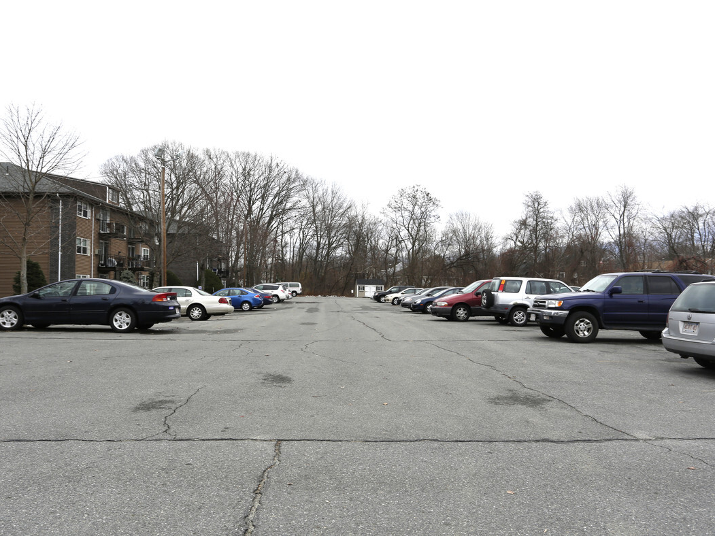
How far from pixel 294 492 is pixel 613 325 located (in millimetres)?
12407

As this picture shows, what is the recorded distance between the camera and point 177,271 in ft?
214

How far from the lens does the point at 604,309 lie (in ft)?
46.0

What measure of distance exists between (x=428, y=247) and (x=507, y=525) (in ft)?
239

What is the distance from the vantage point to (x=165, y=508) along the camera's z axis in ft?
11.2

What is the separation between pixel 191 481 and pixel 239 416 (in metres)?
1.86

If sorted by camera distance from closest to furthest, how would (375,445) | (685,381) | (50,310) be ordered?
(375,445) → (685,381) → (50,310)

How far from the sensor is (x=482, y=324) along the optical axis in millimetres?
20472

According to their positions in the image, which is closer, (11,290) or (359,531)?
(359,531)

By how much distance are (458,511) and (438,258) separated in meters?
72.5

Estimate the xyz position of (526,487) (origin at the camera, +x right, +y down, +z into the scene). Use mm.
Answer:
(1188, 1547, 3909)

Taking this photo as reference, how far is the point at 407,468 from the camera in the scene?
13.9 ft

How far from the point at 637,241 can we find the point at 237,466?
6385cm

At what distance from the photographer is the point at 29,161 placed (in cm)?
2337

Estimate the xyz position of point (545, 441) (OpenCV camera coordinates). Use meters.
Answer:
(1.71, 1.58, 5.05)

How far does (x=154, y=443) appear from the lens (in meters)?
4.77

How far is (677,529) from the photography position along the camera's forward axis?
3.30m

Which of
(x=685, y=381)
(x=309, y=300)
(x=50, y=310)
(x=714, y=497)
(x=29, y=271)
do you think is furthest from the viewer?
(x=309, y=300)

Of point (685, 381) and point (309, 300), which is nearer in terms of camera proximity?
point (685, 381)

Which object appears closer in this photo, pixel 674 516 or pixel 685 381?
pixel 674 516

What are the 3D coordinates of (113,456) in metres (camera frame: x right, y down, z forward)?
(-1.96, 1.52, 4.38)

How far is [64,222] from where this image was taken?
36214 millimetres

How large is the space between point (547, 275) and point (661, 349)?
51.4m
